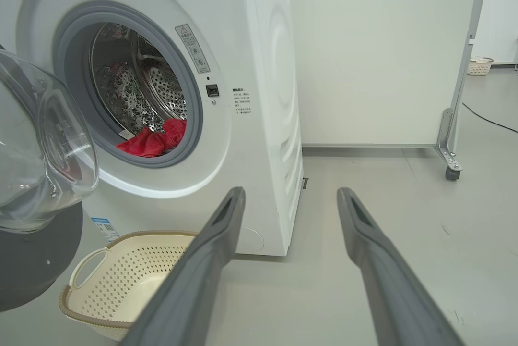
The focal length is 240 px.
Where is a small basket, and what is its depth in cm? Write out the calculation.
Position in the image: (103, 303)
Edges: (84, 323), (150, 231)
Size in the image = √((150 − 84)² + (323 − 231)²) = 113 px
Physical size ≈ 23.5 cm
Distance from the camera = focal length × physical size / size in the image = 240 × 23.5 / 113 = 49.9 cm
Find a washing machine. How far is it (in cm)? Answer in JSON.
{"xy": [220, 83], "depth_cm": 42.3}
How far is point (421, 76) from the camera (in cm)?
83.5
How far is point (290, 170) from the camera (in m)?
0.672
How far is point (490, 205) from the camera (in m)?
0.706
